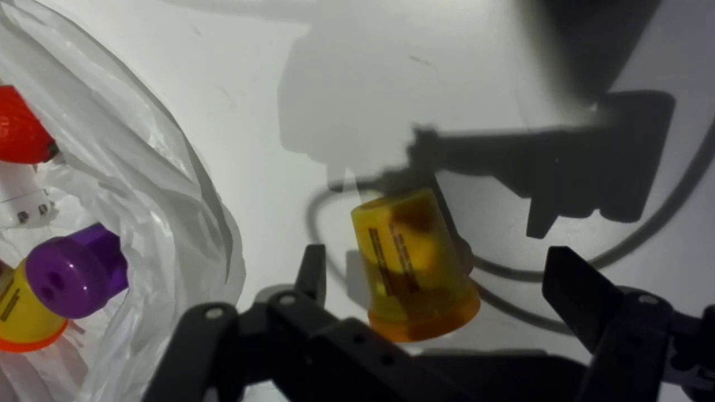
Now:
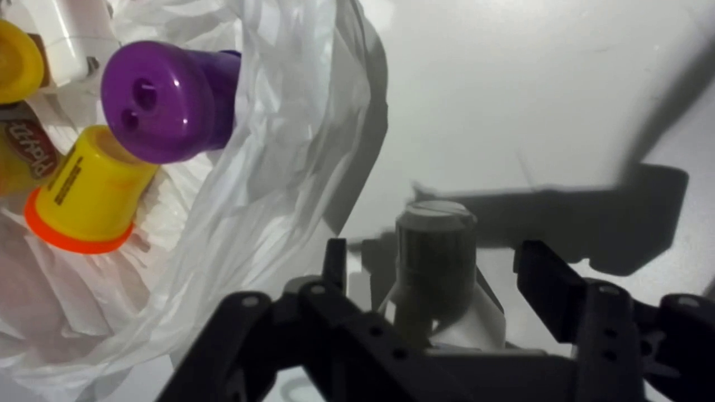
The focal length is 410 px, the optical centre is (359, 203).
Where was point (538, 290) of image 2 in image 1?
on the gripper
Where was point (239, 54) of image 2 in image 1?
hidden
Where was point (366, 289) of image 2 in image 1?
hidden
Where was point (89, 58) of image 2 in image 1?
[19, 213]
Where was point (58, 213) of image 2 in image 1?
[4, 327]
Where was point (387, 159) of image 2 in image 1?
[248, 294]
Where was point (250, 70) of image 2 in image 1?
[132, 268]
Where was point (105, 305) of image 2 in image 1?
[50, 381]
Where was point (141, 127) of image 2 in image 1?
[55, 298]
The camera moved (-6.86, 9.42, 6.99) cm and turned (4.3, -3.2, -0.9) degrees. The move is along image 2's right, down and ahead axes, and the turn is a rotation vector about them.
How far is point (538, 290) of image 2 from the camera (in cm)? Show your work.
Match in image 1: it moves with the camera, so can't triangulate
Depth ≈ 14.7 cm
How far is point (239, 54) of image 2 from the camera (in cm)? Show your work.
Match in image 1: hidden, so can't triangulate
Depth ≈ 19.1 cm
